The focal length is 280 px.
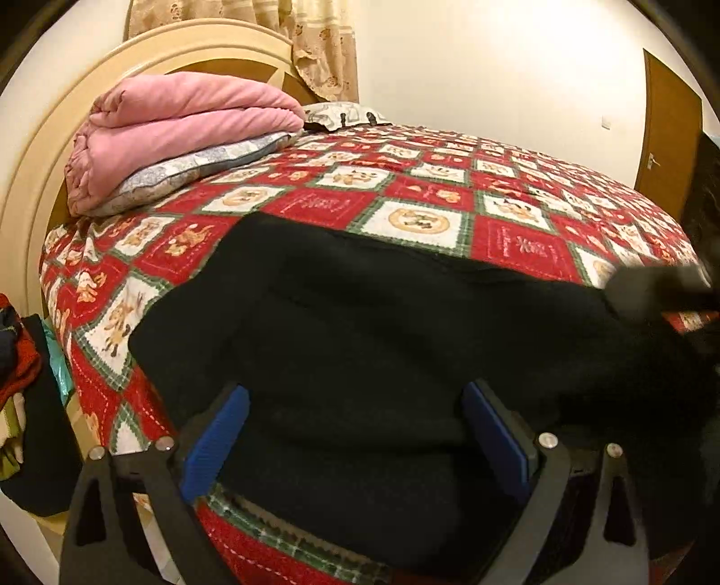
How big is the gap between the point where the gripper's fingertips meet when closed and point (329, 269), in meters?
0.056

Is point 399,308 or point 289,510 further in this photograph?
point 399,308

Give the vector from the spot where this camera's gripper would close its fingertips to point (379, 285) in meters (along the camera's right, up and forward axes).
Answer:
(0.014, 0.045, 0.005)

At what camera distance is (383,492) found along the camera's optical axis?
0.262 ft

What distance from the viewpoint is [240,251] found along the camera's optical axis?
0.151m

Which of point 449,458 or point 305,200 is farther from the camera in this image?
point 305,200

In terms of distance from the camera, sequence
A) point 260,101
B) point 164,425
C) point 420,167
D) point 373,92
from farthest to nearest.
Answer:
point 373,92 → point 260,101 → point 420,167 → point 164,425

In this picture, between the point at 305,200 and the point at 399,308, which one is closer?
the point at 399,308

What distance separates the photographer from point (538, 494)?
43 mm

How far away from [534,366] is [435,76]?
2.368m

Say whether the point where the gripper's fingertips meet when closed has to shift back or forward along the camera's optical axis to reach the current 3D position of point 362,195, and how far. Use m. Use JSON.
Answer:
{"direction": "forward", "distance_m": 0.139}

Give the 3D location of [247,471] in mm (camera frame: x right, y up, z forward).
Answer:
(-38, -60, 83)

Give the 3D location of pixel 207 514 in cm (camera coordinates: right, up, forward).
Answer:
(-6.3, -9.1, 8.3)

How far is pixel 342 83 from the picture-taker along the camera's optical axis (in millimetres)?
1190

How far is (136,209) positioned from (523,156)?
3.283ft

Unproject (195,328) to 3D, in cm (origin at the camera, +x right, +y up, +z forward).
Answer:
(-7.7, -1.1, 12.1)

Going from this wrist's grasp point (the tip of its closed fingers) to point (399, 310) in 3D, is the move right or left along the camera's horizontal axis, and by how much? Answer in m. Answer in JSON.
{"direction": "right", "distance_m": 0.022}

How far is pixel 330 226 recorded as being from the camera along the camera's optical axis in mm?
215

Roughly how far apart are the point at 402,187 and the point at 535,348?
0.786ft

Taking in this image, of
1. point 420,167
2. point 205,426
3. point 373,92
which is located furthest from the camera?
point 373,92

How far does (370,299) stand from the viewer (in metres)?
0.133

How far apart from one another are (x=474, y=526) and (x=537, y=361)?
0.080 metres

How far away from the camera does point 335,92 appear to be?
119.3 cm

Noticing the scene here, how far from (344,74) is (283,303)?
1787mm

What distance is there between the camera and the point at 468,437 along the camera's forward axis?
3.56 inches

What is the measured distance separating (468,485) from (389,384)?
0.052 m

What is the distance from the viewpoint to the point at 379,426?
95mm
